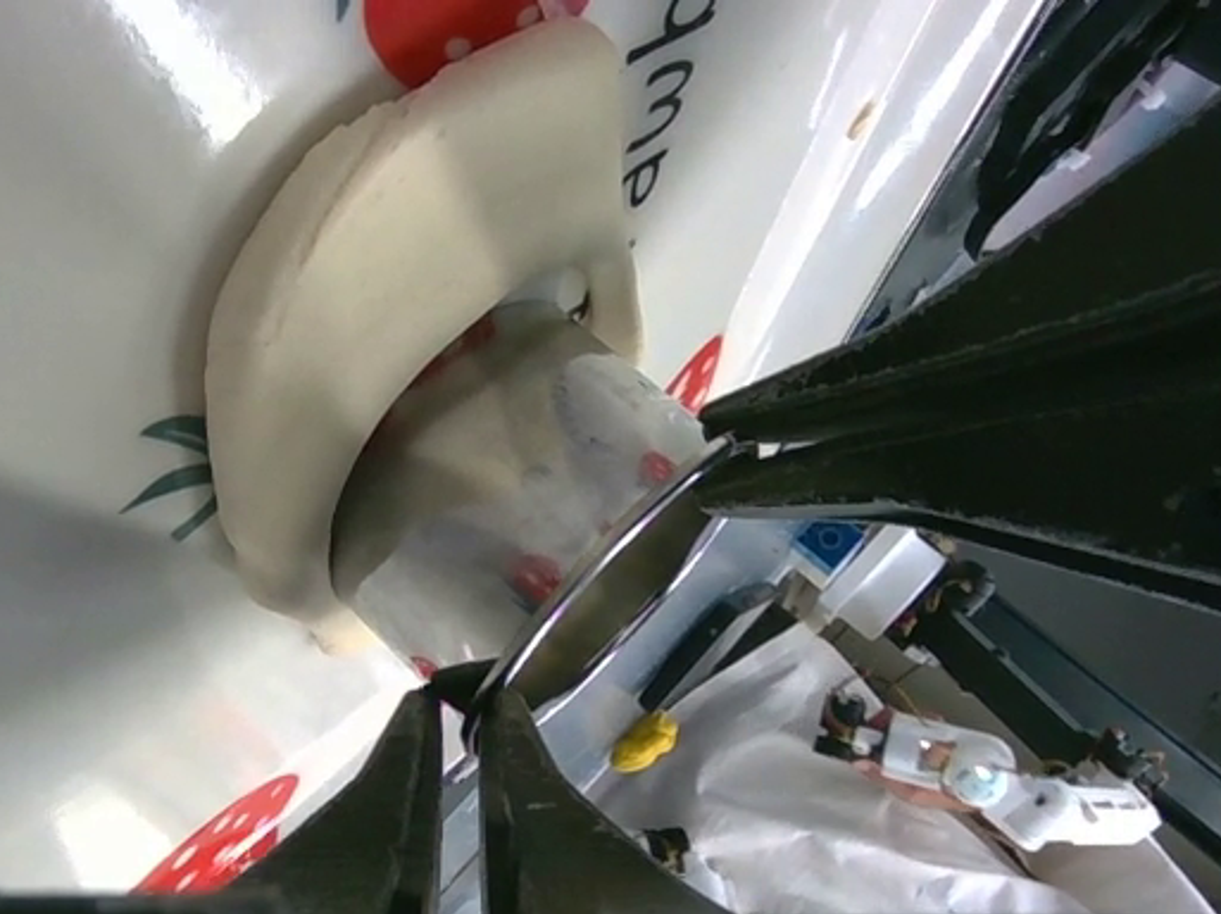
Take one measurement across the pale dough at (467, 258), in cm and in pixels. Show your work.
True size ≈ 6.3 cm
Opposite edges: (219, 513), (620, 103)
Size in the image = √((620 - 219)² + (513 - 103)²) = 573 px
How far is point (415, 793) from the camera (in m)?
0.102
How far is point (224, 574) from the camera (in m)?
0.133
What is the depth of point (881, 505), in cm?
12.1
